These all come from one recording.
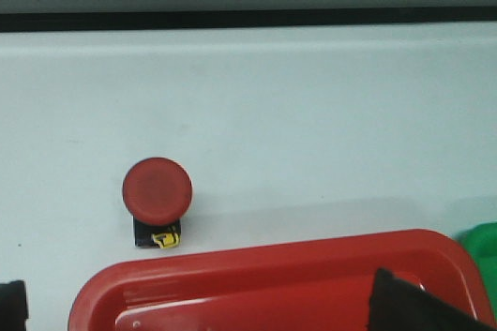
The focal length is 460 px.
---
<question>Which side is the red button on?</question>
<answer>left</answer>
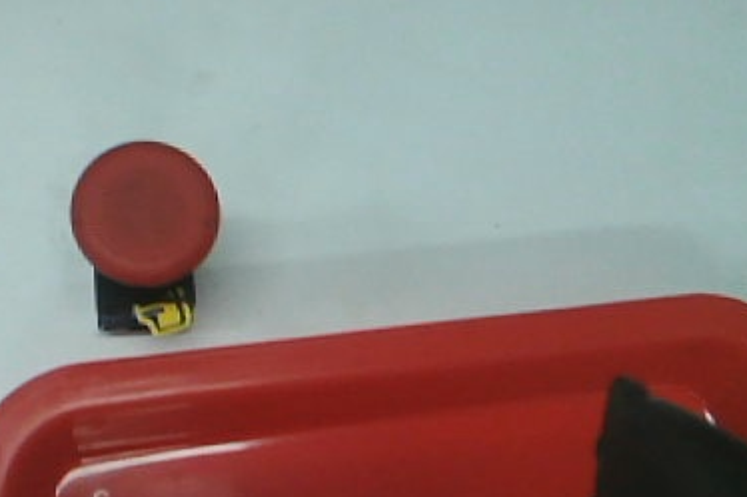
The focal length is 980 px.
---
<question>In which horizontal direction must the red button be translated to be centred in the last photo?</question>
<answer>right</answer>
